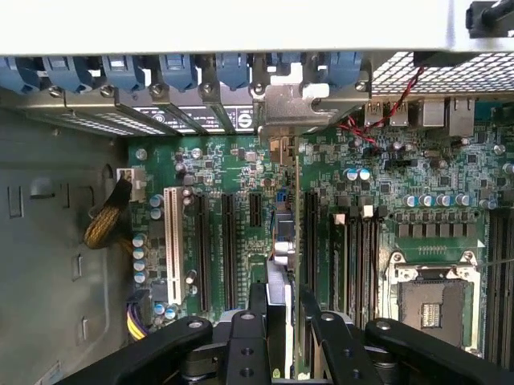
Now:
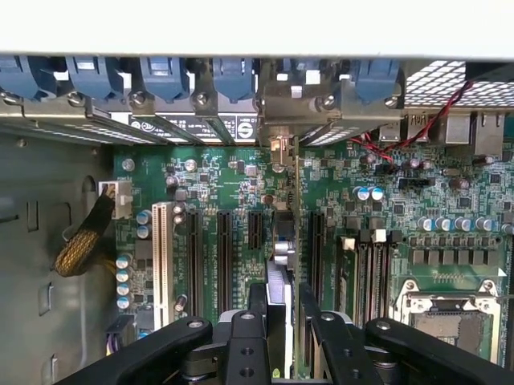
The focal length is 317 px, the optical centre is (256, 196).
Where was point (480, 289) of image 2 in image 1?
[461, 260]
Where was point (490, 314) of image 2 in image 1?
[470, 281]
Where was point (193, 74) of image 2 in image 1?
[200, 69]
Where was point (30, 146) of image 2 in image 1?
[62, 135]
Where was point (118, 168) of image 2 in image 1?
[132, 157]
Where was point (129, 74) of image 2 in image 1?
[149, 70]
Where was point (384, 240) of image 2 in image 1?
[371, 215]
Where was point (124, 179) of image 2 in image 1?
[137, 167]
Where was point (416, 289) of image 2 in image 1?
[403, 260]
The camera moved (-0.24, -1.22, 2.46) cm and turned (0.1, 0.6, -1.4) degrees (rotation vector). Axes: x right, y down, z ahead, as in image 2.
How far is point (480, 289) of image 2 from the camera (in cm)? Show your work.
In image 1: (461, 260)
Lens distortion: small
Corrected for the turn = (461, 260) rotated by (-0.1, -0.6, 1.4) degrees = (455, 265)
Parallax in x = 455 - 480 = -25 px
Pixels from centre = 455 - 256 = 199 px
Depth = (focal length * move right - pixels from centre * move ahead) / parallax = (317 * (-0.24) - 199 * 2.46) / (-25) = (-76.08 - 489.54) / (-25) = -565.62 / (-25) = 22.6 cm
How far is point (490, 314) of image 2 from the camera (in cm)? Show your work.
In image 1: (470, 281)
Lens distortion: small
Corrected for the turn = (470, 281) rotated by (-0.1, -0.6, 1.4) degrees = (463, 286)
Parallax in y = 286 - 314 = -28 px
Pixels from centre = 286 - 196 = 90 px
Depth = (focal length * move down - pixels from centre * move ahead) / parallax = (317 * (-1.22) - 90 * 2.46) / (-28) = (-386.74 - 221.4) / (-28) = -608.14 / (-28) = 21.7 cm
